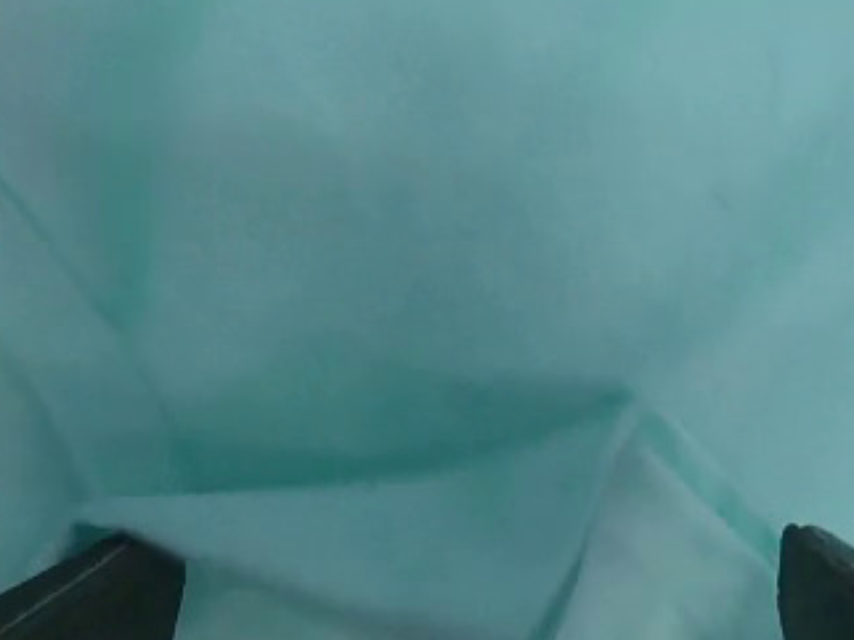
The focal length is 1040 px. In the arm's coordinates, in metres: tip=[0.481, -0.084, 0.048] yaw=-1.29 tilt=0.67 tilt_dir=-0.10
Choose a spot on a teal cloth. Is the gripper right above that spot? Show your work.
Teal cloth: pixel (436, 181)
Going straight down, the gripper lands at: (428, 478)
Offset right in the image: about 0.002 m
Offset up in the image: about 0.050 m
Image right, in the arm's axes = (cos(yaw), sin(yaw)) = (cos(-1.29), sin(-1.29)) = (0.277, -0.961)
Image up, in the arm's axes = (-sin(yaw), cos(yaw)) = (0.961, 0.277)
Move = offset right * image right + offset up * image up = 0.002 * (0.277, -0.961) + 0.050 * (0.961, 0.277) = (0.049, 0.012) m
New position = tip + move = (0.481, -0.084) + (0.049, 0.012) = (0.530, -0.072) m
Length of the move = sqrt(0.049^2 + 0.012^2) = 0.050 m
Lined up (within 0.02 m)? 0.050 >= 0.02, so no
